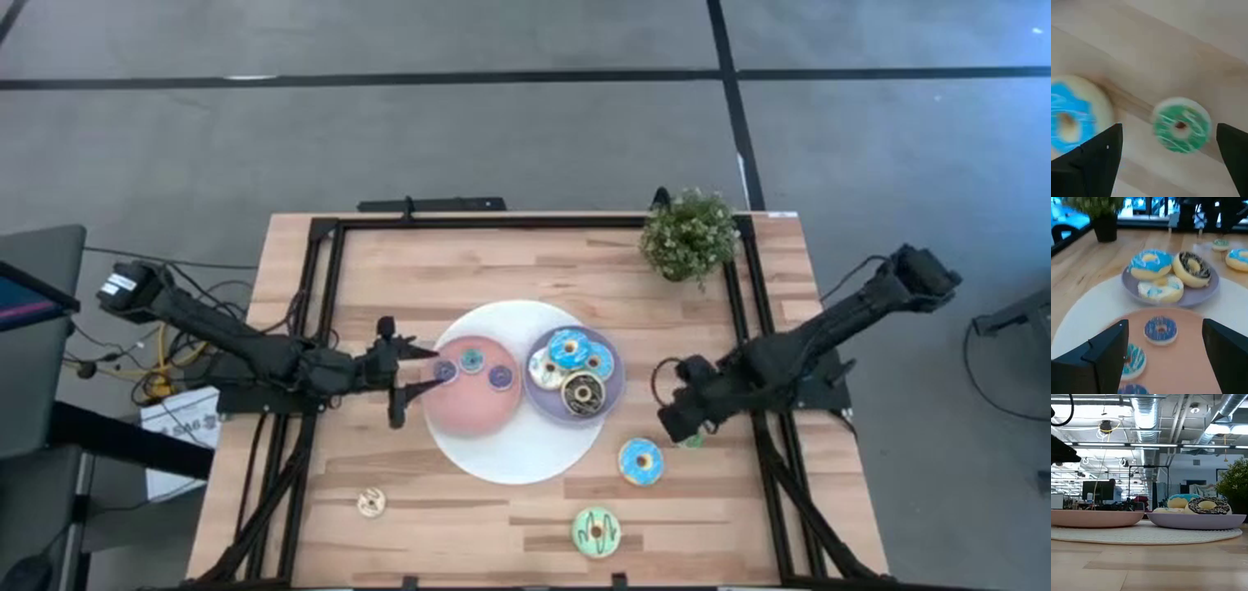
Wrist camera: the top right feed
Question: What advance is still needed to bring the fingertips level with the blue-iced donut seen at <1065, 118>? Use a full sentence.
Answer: The remaining forward travel before the fingers are even with the blue-iced donut seen at <1065, 118> is 0.045 m.

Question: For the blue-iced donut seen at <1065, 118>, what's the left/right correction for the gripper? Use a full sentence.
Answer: The lateral offset of the blue-iced donut seen at <1065, 118> from the gripper fingertips is 0.088 m left.

